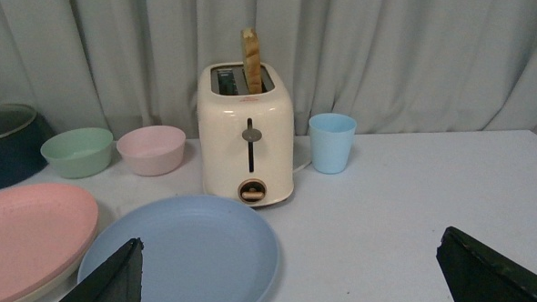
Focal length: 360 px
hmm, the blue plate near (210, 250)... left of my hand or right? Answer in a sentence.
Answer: To bring the tool in line with the blue plate near (210, 250), nudge it left.
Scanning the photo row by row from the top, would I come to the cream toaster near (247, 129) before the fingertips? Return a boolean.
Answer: True.
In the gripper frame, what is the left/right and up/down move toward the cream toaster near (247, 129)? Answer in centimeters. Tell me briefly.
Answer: Move 0.8 cm left and 12.5 cm down.
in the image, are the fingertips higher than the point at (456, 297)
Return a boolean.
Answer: True.
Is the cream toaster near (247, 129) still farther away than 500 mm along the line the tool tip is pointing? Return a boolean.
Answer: false
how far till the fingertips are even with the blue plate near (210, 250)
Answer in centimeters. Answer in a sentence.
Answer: To be level with the blue plate near (210, 250), the gripper must still advance 26.2 cm.
